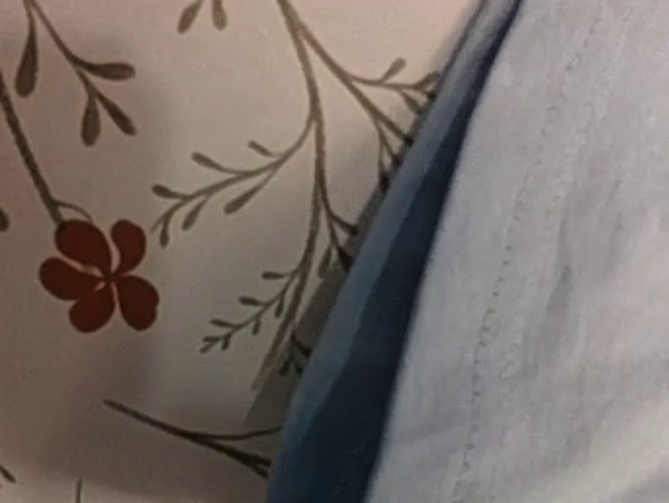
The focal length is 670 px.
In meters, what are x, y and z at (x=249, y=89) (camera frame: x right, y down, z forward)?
(-0.012, -0.024, 0.097)

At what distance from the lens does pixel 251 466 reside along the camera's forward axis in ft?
0.36

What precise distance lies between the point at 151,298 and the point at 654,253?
91mm

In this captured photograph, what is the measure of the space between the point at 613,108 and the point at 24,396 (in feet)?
0.36

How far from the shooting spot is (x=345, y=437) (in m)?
0.11

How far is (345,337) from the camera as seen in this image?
0.11 m

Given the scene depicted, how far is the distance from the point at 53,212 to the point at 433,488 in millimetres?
80

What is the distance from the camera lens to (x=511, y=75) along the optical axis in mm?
105

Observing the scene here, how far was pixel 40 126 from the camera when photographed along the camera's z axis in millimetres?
91

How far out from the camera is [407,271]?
0.11 m

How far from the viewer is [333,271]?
106 mm

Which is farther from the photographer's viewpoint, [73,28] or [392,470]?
[392,470]

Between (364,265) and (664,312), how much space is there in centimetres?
6.3

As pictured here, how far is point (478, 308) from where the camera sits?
111 mm

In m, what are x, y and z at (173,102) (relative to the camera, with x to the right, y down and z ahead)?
(-0.023, -0.022, 0.095)

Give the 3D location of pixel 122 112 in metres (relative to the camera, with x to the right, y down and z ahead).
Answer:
(-0.031, -0.021, 0.093)

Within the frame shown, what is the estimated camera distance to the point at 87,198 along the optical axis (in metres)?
0.09

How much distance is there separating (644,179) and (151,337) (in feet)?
0.30

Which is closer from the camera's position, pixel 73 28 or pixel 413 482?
pixel 73 28

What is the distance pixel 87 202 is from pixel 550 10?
0.08 meters
